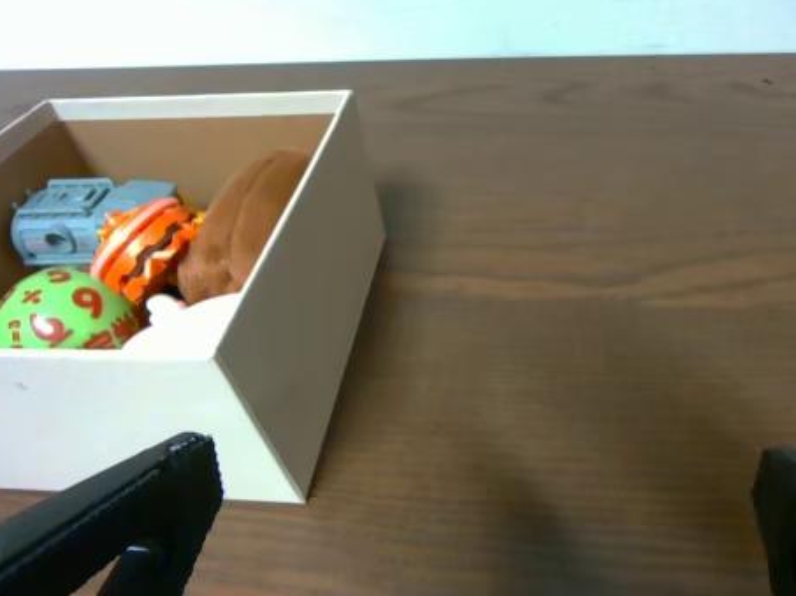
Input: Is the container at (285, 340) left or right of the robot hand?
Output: Left
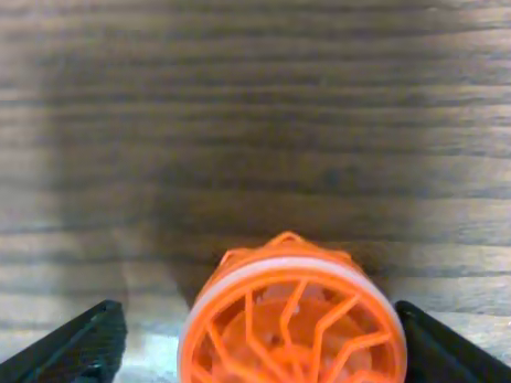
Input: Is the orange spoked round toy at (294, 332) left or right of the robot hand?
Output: Right
